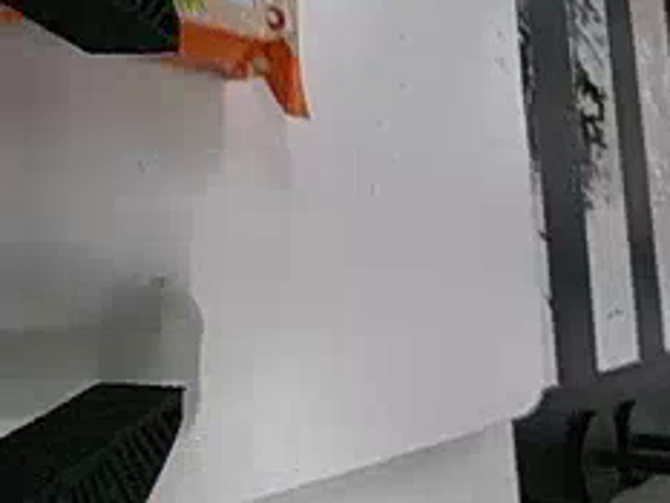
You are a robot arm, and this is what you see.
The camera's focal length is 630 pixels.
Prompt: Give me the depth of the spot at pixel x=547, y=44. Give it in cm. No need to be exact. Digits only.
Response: 224

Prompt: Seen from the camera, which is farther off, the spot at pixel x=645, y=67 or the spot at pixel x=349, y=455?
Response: spot at pixel x=645, y=67

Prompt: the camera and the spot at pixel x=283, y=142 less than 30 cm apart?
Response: no

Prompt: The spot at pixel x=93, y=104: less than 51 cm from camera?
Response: yes

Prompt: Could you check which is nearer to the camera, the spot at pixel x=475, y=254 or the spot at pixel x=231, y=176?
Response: spot at pixel x=231, y=176

